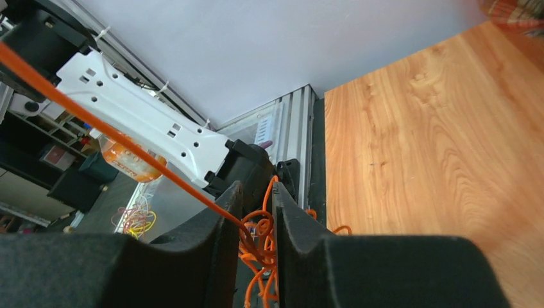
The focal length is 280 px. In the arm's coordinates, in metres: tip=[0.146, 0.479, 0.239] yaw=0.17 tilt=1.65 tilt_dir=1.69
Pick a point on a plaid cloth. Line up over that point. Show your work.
Plaid cloth: at (514, 14)
Going straight down, the gripper lands at: (384, 305)
Offset right in the image ≈ 0.237 m
Offset up in the image ≈ 0.223 m
Image right, in the arm's axes = (cos(yaw), sin(yaw)) = (cos(0.17), sin(0.17)) = (0.986, 0.169)
Image up, in the arm's axes = (-sin(yaw), cos(yaw)) = (-0.169, 0.986)
Move = offset right × image right + offset up × image up = 0.237 × (0.986, 0.169) + 0.223 × (-0.169, 0.986) = (0.196, 0.260) m
Goal = tip + move = (0.146, 0.479) + (0.196, 0.260) = (0.342, 0.739) m
Distance to move = √(0.196² + 0.260²) = 0.326 m
Lined up to begin with (within 0.02 m)? 0.326 ≥ 0.02, so no
